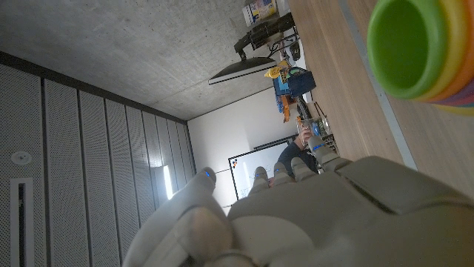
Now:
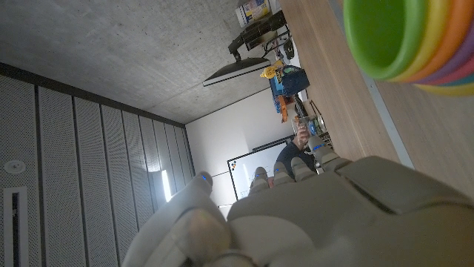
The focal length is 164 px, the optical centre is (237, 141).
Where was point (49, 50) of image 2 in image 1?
[57, 43]
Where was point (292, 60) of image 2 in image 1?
[298, 61]
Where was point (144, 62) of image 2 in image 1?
[149, 58]
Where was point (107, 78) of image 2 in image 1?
[111, 72]
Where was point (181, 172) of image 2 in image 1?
[183, 168]
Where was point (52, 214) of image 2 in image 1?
[57, 206]
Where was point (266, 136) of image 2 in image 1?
[268, 136]
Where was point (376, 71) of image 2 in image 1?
[397, 90]
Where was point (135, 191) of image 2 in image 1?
[137, 186]
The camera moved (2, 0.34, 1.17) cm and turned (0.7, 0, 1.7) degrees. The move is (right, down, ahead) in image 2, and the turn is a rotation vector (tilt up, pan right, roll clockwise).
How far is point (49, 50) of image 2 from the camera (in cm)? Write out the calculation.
Same point in image 1: (57, 43)
Lens distortion: small, but non-square pixels can throw off triangulation
Depth by eye ≈ 100.6 cm
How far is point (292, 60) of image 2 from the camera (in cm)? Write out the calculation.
Same point in image 1: (298, 61)
Lens distortion: small, but non-square pixels can throw off triangulation
Depth by eye ≈ 87.0 cm
